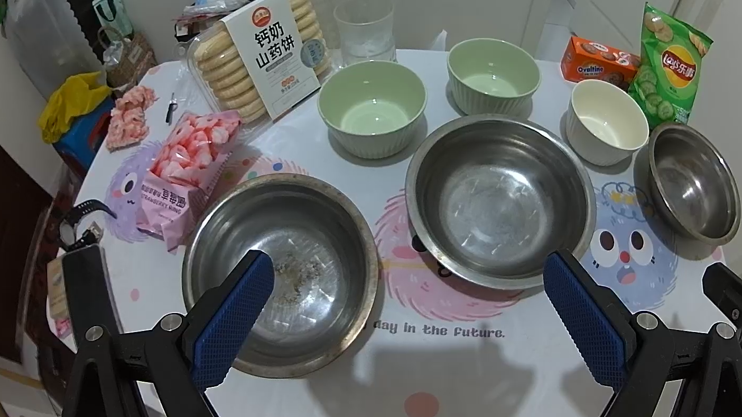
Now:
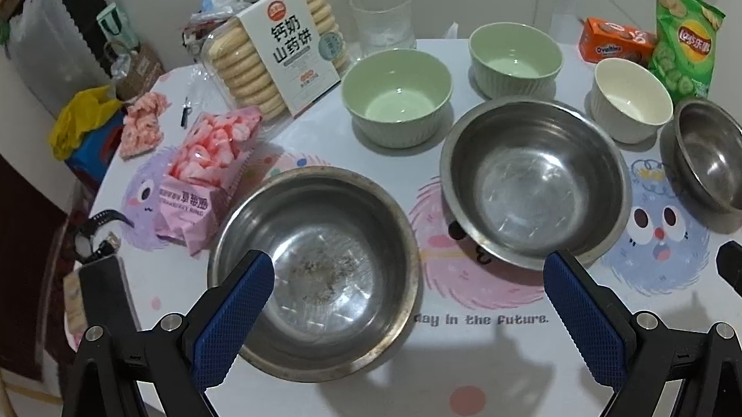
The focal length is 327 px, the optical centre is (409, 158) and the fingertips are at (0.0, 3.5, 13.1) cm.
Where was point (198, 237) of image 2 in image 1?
[175, 234]
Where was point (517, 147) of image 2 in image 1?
[486, 164]
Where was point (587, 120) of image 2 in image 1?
[558, 141]
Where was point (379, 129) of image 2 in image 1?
[352, 139]
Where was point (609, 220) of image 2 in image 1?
[572, 241]
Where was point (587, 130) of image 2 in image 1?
[557, 152]
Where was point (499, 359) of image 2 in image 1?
[458, 368]
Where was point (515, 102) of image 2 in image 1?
[487, 120]
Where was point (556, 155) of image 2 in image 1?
[524, 174]
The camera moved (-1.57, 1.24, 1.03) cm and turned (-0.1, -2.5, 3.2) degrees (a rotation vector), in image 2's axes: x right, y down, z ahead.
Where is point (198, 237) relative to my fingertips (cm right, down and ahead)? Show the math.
Same point in image 1: (175, 234)
Lens distortion: too large to triangulate
Estimated depth: about 25.6 cm
Right of the camera: about -20.1 cm
Down from the camera: about 7.5 cm
From the fingertips = (right, down, depth) - fingertips = (-20.1, 7.5, 25.6) - (0.0, 3.5, 13.1) = (-20.1, 4.0, 12.5) cm
Between the fingers? no
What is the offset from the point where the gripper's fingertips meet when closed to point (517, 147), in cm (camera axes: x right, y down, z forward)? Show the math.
Same point in image 1: (486, 164)
Lens distortion: too large to triangulate
Estimated depth: about 33.6 cm
Right of the camera: about 11.5 cm
Down from the camera: about -1.3 cm
From the fingertips = (right, down, depth) - fingertips = (11.5, -1.3, 33.6) - (0.0, 3.5, 13.1) = (11.5, -4.8, 20.5) cm
Between the fingers? no
